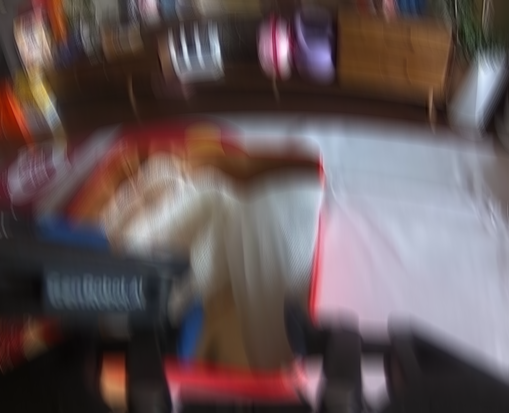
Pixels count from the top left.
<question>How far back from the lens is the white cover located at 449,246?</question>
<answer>9.7 inches.</answer>
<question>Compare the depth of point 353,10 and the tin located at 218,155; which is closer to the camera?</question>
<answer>That's the tin located at 218,155.</answer>
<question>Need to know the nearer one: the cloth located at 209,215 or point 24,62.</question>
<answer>Looks like the cloth located at 209,215.</answer>
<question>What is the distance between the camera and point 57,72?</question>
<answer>Point 57,72 sits about 62.4 inches away.</answer>
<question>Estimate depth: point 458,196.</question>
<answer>11.4 inches from the camera.</answer>
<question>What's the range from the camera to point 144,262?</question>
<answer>Looks like 3.9 inches.</answer>
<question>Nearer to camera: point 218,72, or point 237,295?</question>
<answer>Point 237,295, by the look of it.</answer>
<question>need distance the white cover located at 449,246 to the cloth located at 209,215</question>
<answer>It comes to 8.1 inches.</answer>
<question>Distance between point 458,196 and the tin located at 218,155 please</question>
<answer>It's about 9.7 inches.</answer>
